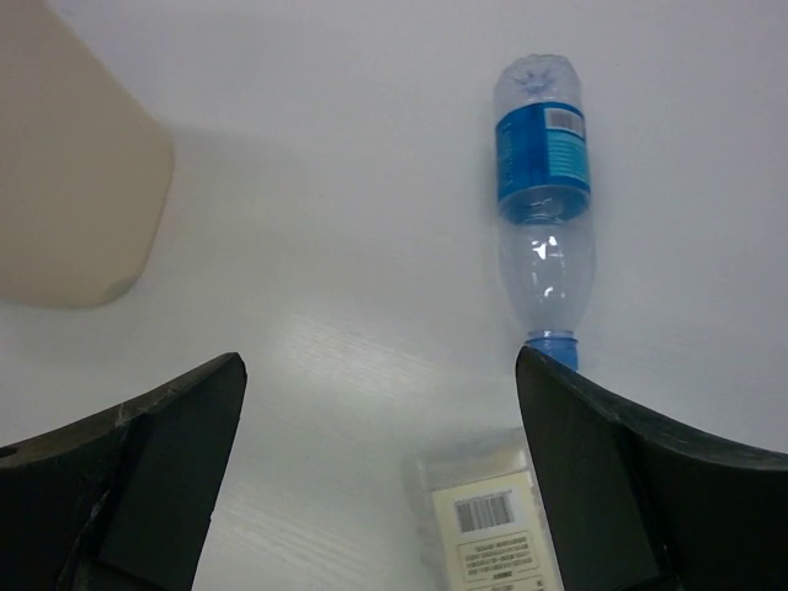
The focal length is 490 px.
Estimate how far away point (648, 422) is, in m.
0.09
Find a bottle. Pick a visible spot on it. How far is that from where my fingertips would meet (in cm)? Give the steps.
Where the fingertips would meet: pixel (379, 362), depth ≈ 14.9 cm
Bottle: pixel (539, 122), depth ≈ 32.2 cm
Forward = object depth − fingertip depth = 32.2 − 14.9 = 17.3 cm
Right of the fingertips ≈ 10.1 cm
Down from the fingertips ≈ -13.7 cm
Distance = √(forward² + right² + down²) = √(17.3² + 10.1² + (-13.7)²) = 24.3 cm
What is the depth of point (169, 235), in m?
0.42
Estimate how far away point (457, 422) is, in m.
0.34
